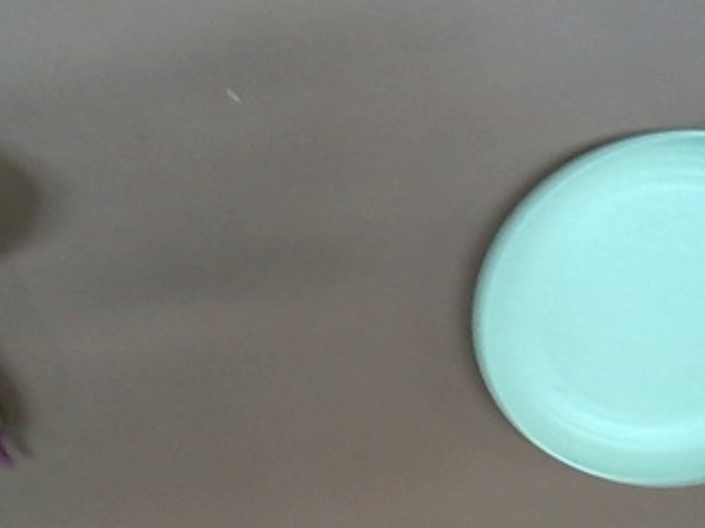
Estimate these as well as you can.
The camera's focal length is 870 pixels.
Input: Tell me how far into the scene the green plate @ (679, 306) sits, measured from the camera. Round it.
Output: 51 cm
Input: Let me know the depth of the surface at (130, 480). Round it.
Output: 61 cm
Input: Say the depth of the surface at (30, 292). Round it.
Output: 56 cm
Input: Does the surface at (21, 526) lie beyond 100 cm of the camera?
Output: No
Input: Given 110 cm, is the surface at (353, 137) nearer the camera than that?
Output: Yes
